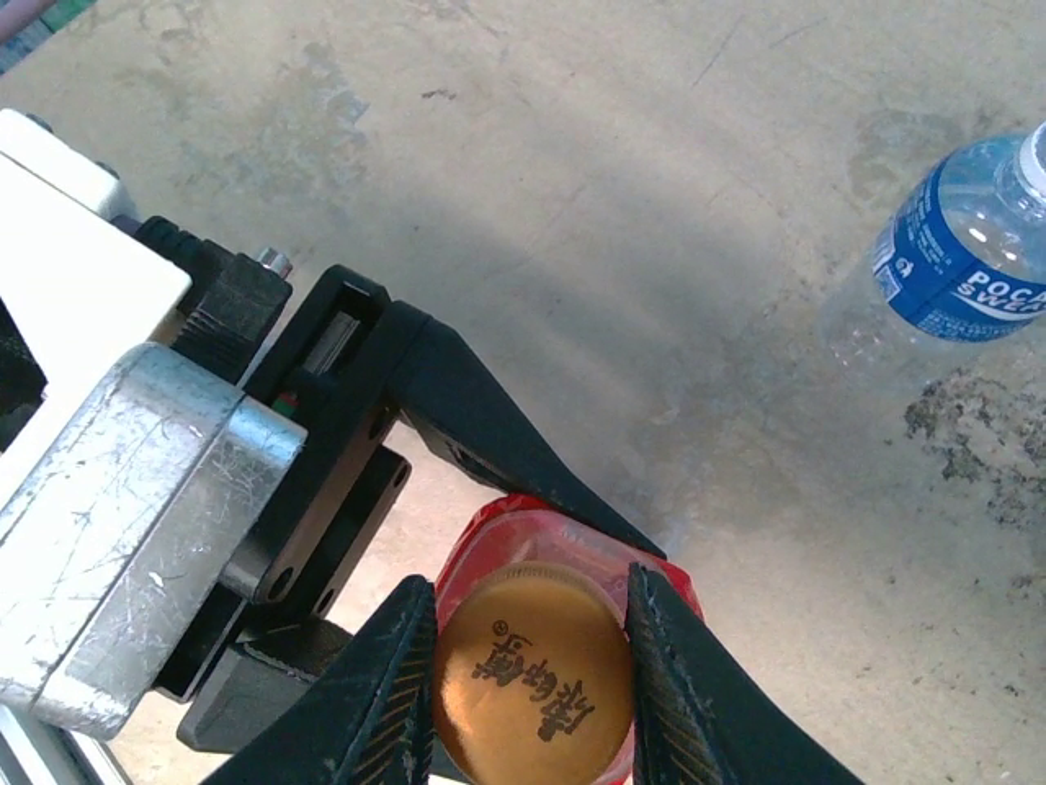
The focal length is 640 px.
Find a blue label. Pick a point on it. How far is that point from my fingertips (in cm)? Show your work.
Where the fingertips would meet: at (533, 607), depth ≈ 9.6 cm
Blue label: at (958, 251), depth ≈ 21.4 cm
Ahead = object depth - fingertip depth = 21.4 - 9.6 = 11.8 cm
Right of the fingertips ≈ 14.5 cm
Down from the fingertips ≈ -7.9 cm
Straight-line distance = √(ahead² + right² + down²) = √(11.8² + 14.5² + (-7.9)²) = 20.3 cm
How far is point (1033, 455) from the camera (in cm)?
30.2
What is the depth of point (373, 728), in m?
0.061
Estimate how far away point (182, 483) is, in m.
0.083
